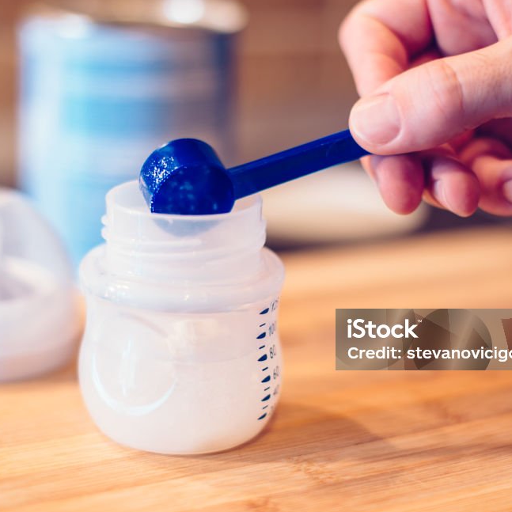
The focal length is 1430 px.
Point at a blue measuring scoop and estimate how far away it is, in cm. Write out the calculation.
Pixel: (222, 186)
Endpoints: (142, 187), (365, 150)
Size in the image = √((365 - 142)² + (187 - 150)²) = 226 px
Physical size ≈ 8.2 cm
Distance = focal length · physical size / size in the image = 1430 · 8.2 / 226 = 51.9 cm
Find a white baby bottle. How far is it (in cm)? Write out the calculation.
Pixel: (181, 327)
Endpoints: (179, 215), (183, 453)
Size in the image = √((183 - 179)² + (453 - 215)²) = 238 px
Physical size ≈ 8.7 cm
Distance = focal length · physical size / size in the image = 1430 · 8.7 / 238 = 52.3 cm
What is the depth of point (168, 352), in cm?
52.0
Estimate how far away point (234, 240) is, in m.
0.52
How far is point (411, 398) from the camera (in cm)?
58.7
